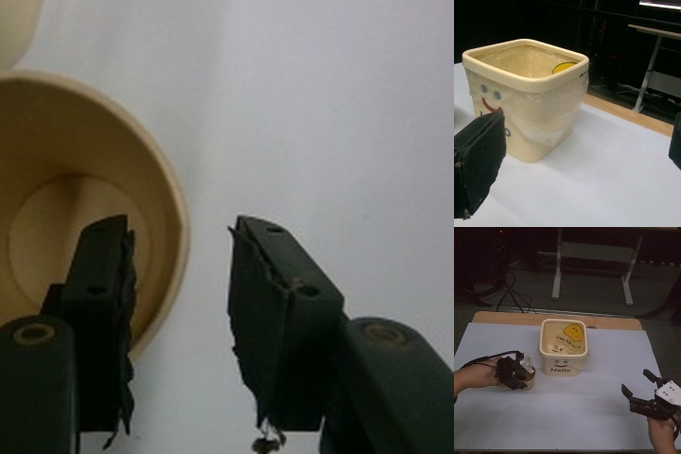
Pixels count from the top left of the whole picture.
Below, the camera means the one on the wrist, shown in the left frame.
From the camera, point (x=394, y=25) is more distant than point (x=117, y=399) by 11.9 centimeters.
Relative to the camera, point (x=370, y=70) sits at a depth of 19.4 centimeters.
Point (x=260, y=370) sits 8.6 centimeters from the camera.
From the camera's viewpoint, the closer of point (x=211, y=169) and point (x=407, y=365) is point (x=407, y=365).
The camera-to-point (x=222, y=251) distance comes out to 18.3 centimeters.
